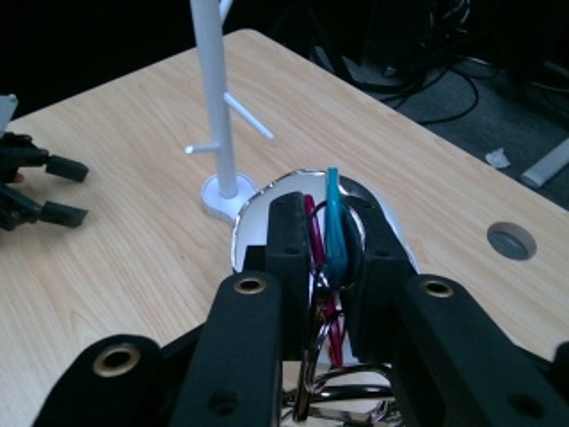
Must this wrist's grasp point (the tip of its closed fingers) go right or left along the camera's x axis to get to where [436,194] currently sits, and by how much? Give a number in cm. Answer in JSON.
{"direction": "right", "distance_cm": 16.4}

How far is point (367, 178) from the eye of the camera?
0.454m

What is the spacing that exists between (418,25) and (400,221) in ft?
4.526

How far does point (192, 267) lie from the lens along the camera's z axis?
37.8cm

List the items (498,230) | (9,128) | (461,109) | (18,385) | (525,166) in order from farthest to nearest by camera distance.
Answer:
(461,109) > (525,166) > (9,128) > (498,230) > (18,385)

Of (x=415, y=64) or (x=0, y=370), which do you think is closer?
(x=0, y=370)

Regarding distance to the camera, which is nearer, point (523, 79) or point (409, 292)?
point (409, 292)

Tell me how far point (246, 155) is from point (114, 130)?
18.1cm

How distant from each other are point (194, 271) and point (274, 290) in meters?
0.318

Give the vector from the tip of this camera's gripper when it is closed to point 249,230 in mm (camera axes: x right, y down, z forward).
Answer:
(-39, 5, 206)

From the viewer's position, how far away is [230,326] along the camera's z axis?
63 millimetres

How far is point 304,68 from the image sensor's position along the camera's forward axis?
1.965ft

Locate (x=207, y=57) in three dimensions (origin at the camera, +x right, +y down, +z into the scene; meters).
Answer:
(-0.059, -0.118, 0.294)

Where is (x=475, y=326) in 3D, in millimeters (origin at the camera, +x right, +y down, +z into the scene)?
(31, 19, 63)

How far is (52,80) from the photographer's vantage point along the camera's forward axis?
3.107ft

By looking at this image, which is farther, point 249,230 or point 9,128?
point 9,128

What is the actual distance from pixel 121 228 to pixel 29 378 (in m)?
0.155

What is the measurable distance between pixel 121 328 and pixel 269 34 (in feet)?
4.550

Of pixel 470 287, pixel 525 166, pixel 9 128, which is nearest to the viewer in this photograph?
pixel 470 287

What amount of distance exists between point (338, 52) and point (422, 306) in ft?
5.243

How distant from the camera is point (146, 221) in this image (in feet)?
1.355

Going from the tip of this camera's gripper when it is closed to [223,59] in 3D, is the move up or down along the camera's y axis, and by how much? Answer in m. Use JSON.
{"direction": "up", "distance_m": 0.128}

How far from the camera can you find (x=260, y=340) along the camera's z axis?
2.36 inches

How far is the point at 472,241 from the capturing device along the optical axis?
1.314ft

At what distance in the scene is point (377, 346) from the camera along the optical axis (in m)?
0.086

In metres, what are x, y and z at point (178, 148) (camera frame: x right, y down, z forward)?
(-0.133, -0.081, 0.484)

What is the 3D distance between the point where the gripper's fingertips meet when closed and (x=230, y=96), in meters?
0.243
